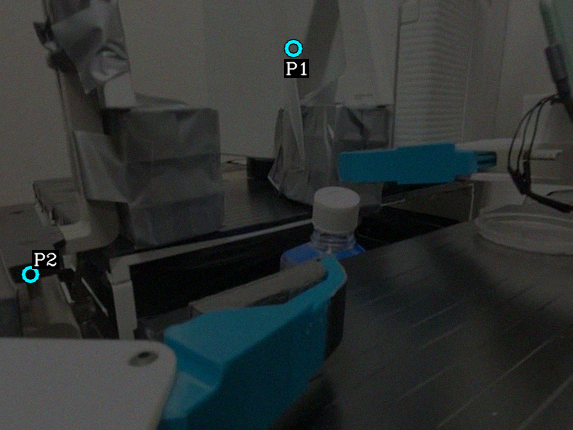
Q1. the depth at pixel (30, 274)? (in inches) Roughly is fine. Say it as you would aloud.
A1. nine inches

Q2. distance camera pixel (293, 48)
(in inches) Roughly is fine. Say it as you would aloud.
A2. twenty-one inches

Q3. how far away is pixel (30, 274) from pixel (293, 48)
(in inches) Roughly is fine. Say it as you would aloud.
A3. seventeen inches

